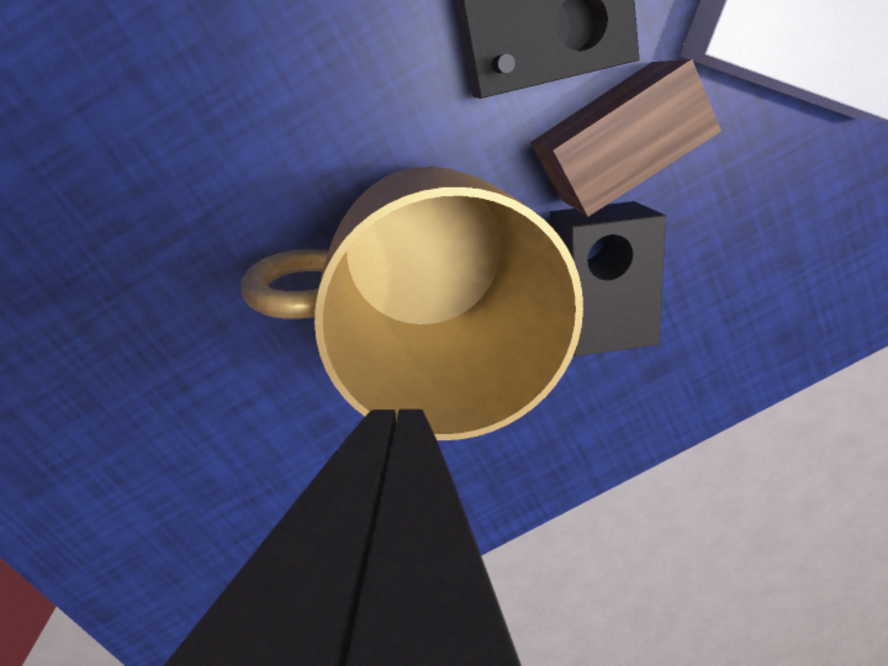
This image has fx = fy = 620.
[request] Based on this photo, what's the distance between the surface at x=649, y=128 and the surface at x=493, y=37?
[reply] 76 millimetres
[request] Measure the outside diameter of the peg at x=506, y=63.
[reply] 7 millimetres
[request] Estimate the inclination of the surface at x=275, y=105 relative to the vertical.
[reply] 90 degrees
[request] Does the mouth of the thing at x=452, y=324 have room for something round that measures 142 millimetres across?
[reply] no
